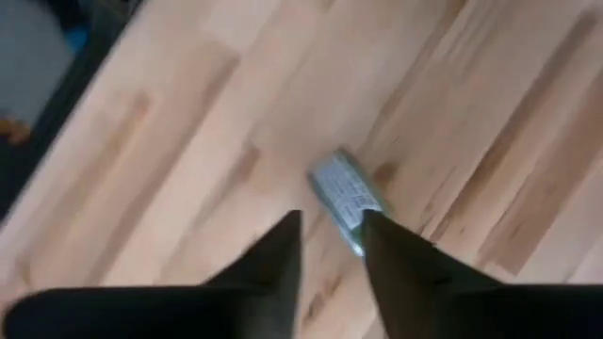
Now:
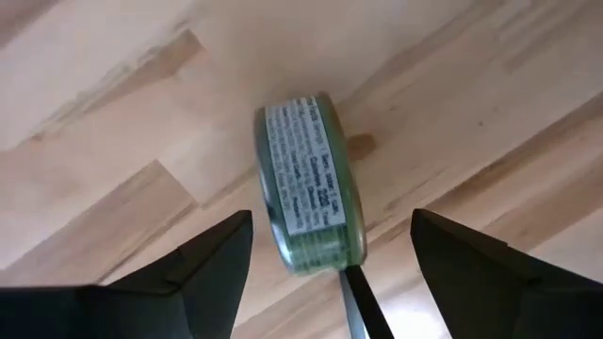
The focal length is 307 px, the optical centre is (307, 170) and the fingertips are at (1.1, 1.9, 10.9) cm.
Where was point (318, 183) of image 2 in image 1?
[356, 192]
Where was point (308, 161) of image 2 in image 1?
[345, 182]
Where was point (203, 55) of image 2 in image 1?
[263, 155]
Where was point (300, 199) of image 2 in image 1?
[349, 205]
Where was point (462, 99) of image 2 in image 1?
[442, 113]
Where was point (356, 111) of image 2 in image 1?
[373, 150]
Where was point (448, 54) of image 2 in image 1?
[418, 89]
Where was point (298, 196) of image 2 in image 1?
[347, 204]
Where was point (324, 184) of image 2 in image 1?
[360, 192]
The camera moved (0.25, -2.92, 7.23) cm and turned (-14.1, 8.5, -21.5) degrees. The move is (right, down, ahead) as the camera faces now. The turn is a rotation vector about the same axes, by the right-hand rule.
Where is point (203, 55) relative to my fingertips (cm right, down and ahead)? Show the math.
Match in image 1: (263, 155)
Lens distortion: small
Without the rotation = (263, 155) rotated by (14.1, -8.5, 21.5) degrees = (237, 51)
Shift in x = 237 - 203 = 34 px
Pixels from centre = 237 - 307 = -70 px
Depth = (focal length * move right - pixels from centre * move ahead) / shift = (307 * 0.25 - (-70) * 7.23) / 34 = (76.75 - (-506.1)) / 34 = 582.85 / 34 = 17.1 cm
Right of the camera = (x - centre x) * depth / focal length = (203 - 307) * 17.1 / 307 = -5.8 cm
Down from the camera = (y - centre y) * depth / focal length = (55 - 170) * 17.1 / 307 = -6.4 cm
From the fingertips = (right, down, depth) - fingertips = (-5.8, -6.4, 17.1) - (1.1, 1.9, 10.9) = (-6.9, -8.3, 6.2) cm
Between the fingers? no
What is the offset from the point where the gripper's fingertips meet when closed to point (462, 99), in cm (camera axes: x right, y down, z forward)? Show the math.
Match in image 1: (442, 113)
Lens distortion: small
Without the rotation = (442, 113) rotated by (14.1, -8.5, 21.5) degrees = (422, 84)
Shift in x = 422 - 462 = -40 px
Pixels from centre = 422 - 307 = 115 px
Depth = (focal length * move right - pixels from centre * move ahead) / shift = (307 * 0.25 - 115 * 7.23) / (-40) = (76.75 - 831.45) / (-40) = -754.7 / (-40) = 18.9 cm
Right of the camera = (x - centre x) * depth / focal length = (462 - 307) * 18.9 / 307 = 9.5 cm
Down from the camera = (y - centre y) * depth / focal length = (99 - 170) * 18.9 / 307 = -4.4 cm
From the fingertips = (right, down, depth) - fingertips = (9.5, -4.4, 18.9) - (1.1, 1.9, 10.9) = (8.4, -6.3, 8.0) cm
Between the fingers? no
